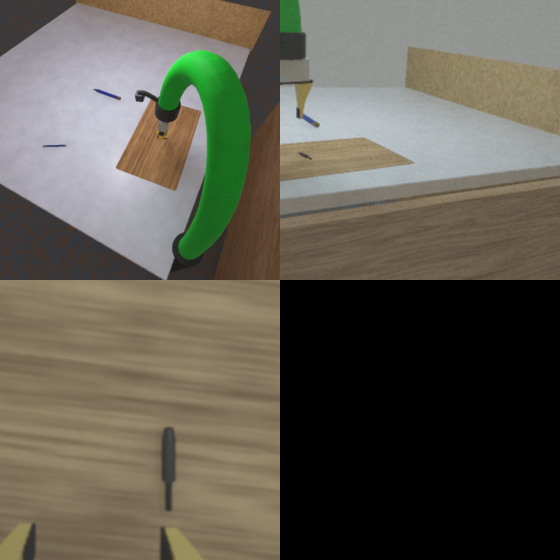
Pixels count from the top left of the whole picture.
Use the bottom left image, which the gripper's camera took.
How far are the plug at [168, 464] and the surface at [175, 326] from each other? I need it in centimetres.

7.6 centimetres

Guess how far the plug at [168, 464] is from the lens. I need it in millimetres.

250 millimetres

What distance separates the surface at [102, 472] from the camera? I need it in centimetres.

25.4 centimetres

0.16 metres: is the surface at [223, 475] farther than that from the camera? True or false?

true

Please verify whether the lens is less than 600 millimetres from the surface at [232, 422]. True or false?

true

